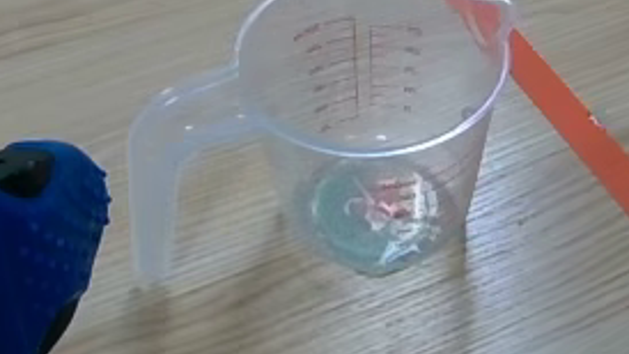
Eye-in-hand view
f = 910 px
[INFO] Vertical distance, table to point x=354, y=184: 6.5 cm
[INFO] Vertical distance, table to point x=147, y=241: 1.7 cm
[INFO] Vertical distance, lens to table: 30.3 cm
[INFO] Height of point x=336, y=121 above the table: 2.1 cm
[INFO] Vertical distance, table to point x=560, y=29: 0.0 cm
